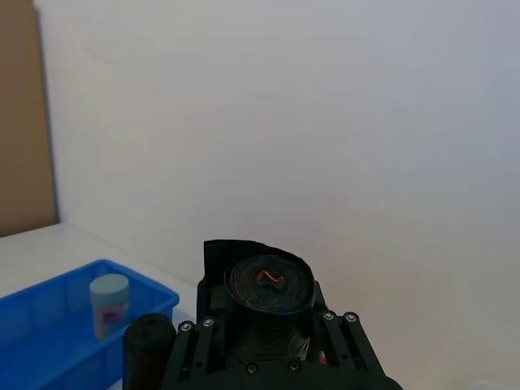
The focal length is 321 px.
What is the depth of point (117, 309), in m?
0.429
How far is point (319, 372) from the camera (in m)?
0.109
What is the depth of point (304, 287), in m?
0.141
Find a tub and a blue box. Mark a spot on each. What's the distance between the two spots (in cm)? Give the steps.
Tub: pixel (110, 303), depth ≈ 42.1 cm
Blue box: pixel (49, 341), depth ≈ 43.3 cm
Gap in the image plane ≈ 10.6 cm
Depth gap = 43.3 - 42.1 = 1.2 cm
Straight-line distance = √(gap in the image plane² + depth gap²) = √(10.6² + 1.2²) = 10.7 cm
